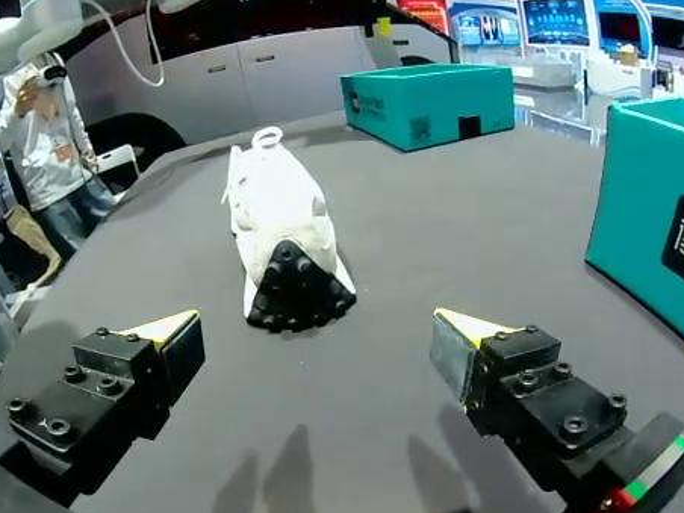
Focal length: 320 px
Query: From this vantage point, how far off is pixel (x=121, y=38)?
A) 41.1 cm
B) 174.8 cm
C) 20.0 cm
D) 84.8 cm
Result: B
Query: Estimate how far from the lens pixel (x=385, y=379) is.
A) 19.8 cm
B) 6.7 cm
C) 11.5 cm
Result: A
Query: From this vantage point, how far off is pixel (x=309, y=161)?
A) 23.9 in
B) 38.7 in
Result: A
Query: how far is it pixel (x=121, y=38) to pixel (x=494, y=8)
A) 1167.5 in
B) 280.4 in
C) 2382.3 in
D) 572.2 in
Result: B
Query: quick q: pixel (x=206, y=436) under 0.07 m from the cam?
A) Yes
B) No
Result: B
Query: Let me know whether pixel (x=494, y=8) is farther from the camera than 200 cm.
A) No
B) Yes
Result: B
